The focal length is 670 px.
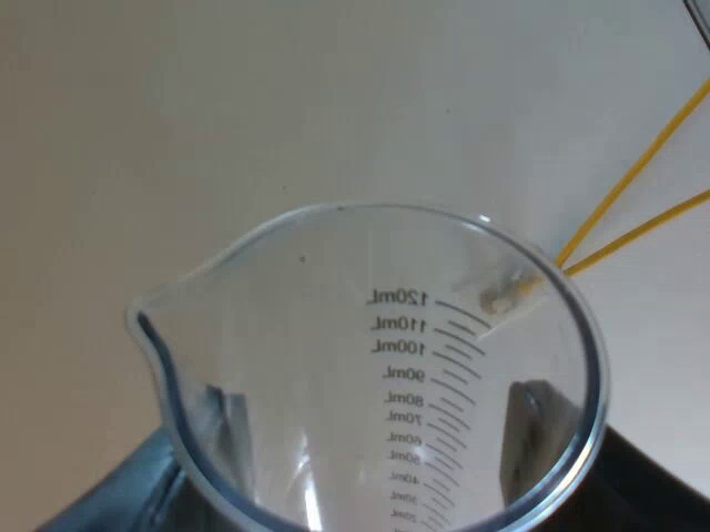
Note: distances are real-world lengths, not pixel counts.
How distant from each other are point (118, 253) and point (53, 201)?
0.095m

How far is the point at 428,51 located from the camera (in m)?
0.853

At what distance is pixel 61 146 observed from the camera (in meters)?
0.792

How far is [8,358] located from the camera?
795 millimetres

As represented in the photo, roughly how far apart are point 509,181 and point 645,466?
843 mm

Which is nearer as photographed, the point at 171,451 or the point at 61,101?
the point at 171,451

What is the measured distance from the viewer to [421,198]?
2.885 feet

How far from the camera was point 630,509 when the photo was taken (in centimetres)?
7.6

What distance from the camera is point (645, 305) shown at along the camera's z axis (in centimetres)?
88.2

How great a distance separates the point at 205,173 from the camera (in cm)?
80.5

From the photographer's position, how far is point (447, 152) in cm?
88.0

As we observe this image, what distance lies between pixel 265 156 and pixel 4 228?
0.314 m

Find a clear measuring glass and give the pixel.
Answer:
(377,366)

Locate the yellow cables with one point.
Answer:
[630, 177]

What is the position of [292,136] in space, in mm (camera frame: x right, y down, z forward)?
(-87, -178, 820)

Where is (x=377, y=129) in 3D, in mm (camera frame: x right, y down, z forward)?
(18, -196, 856)

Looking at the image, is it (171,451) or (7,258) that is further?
(7,258)

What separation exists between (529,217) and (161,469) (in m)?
0.860

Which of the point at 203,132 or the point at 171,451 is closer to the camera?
the point at 171,451
